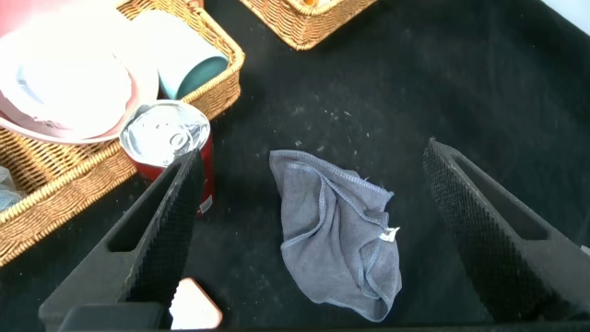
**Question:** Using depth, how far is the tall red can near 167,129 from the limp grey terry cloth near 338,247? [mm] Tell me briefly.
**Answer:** ~202 mm

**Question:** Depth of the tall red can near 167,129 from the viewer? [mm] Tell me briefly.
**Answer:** About 201 mm.

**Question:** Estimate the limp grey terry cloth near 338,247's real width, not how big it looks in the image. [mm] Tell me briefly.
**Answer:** Looks like 115 mm.

